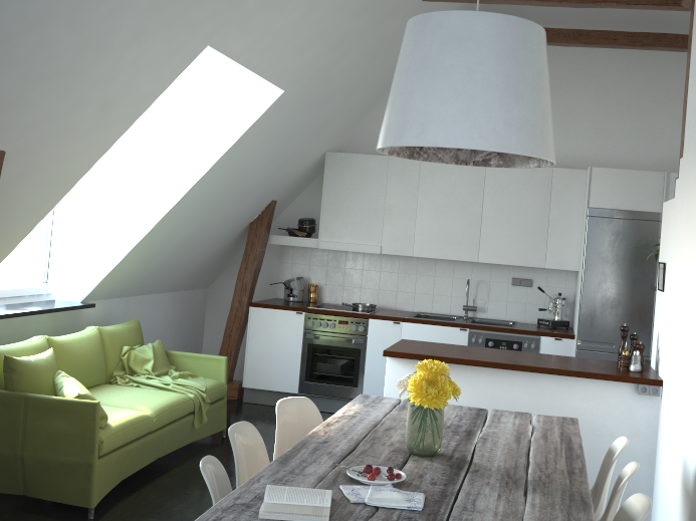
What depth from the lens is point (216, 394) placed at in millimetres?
6634

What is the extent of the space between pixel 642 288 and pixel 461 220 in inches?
66.7

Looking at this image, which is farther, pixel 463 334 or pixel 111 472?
pixel 463 334

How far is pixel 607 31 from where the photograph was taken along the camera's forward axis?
25.4 ft

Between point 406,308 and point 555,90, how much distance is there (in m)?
2.52

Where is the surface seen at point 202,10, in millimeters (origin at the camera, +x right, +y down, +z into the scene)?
(-744, -1280, 4550)

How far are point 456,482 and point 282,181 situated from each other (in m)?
5.19

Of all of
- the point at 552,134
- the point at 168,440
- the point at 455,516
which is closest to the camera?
the point at 455,516

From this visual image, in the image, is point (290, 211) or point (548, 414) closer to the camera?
point (548, 414)

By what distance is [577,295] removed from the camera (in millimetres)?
7664

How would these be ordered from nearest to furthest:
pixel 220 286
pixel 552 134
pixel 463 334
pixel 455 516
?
pixel 455 516 → pixel 552 134 → pixel 463 334 → pixel 220 286

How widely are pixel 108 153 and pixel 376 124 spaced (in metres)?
2.94

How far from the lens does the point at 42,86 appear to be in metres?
4.06

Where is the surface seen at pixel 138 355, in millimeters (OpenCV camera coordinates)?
(-1500, 680, 6534)

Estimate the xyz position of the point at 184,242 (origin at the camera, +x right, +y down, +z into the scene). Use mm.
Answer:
(-1328, -151, 7340)

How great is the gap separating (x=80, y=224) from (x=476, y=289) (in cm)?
370

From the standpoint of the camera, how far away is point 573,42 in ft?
25.6

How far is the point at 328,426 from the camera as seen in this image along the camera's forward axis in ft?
12.8

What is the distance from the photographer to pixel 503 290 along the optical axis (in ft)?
27.6

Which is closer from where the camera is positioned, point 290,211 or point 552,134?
point 552,134

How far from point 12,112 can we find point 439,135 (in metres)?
2.06

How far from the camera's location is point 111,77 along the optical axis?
444 cm

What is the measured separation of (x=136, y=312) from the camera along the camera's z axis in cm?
756
